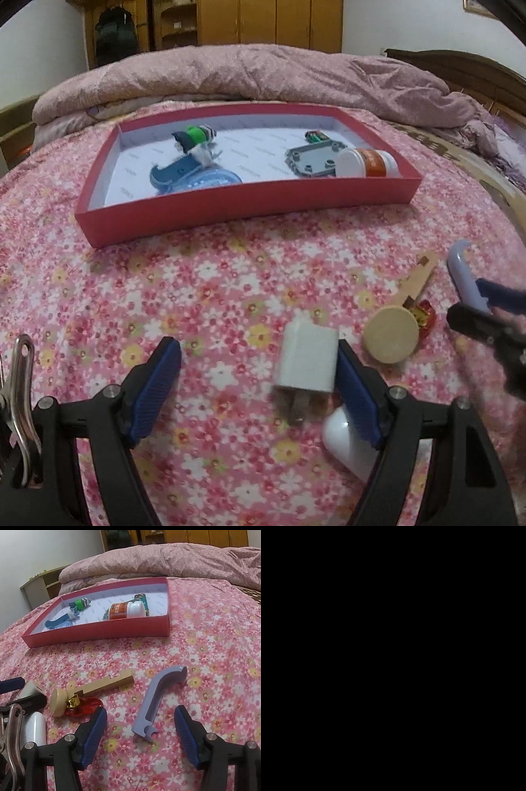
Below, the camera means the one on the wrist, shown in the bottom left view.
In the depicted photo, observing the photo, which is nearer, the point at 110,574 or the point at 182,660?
the point at 182,660

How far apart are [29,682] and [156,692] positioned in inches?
5.99

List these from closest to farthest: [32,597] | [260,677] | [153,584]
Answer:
[260,677] < [153,584] < [32,597]

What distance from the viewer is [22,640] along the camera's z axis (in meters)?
0.31

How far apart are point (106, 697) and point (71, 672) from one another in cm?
6.5

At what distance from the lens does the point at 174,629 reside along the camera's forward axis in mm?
192

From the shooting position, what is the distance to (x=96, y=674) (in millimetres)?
167

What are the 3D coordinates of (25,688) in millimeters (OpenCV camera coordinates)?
(-133, 32, 145)

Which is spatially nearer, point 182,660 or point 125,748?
point 125,748

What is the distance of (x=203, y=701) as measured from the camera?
115 millimetres

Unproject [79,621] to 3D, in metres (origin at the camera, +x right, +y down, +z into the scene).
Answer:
(-0.100, -0.078, 0.267)

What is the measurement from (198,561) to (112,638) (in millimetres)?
642

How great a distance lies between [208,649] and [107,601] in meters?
0.23

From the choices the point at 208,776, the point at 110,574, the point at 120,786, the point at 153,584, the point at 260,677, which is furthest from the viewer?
the point at 110,574

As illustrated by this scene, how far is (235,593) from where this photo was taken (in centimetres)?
29.2

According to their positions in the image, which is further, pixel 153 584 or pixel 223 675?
pixel 153 584

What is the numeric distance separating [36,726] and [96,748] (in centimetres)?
8.4

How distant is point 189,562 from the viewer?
1.766 feet

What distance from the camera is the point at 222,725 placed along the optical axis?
0.09 m

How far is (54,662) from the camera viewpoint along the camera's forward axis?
20.3cm

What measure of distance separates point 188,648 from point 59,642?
0.20m

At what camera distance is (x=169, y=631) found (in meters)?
0.19

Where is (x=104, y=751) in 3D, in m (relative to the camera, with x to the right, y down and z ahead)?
(-0.024, 0.078, 0.107)
